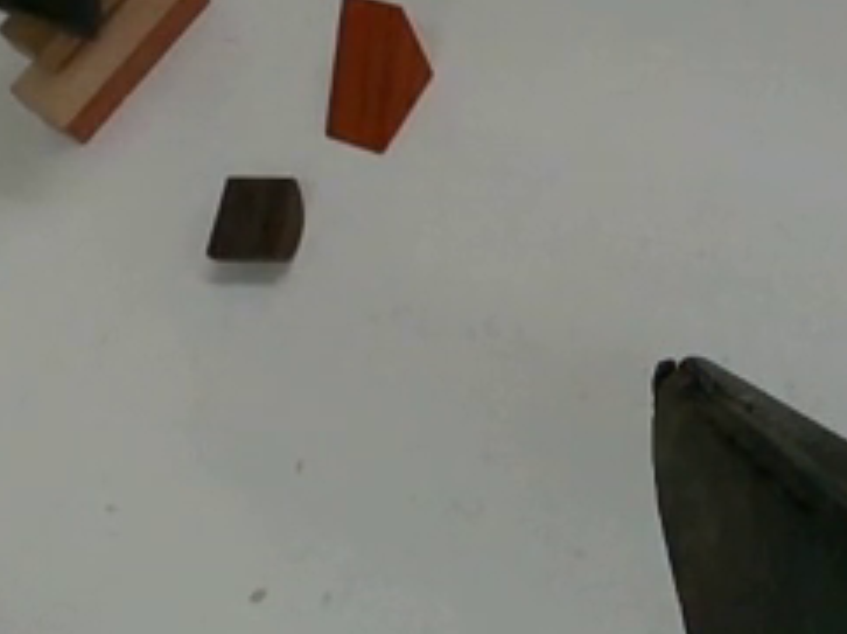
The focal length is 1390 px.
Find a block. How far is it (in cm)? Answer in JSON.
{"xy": [379, 75], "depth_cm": 53.5}
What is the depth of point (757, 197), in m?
0.471
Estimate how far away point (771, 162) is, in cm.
47.6
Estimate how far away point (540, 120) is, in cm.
52.3
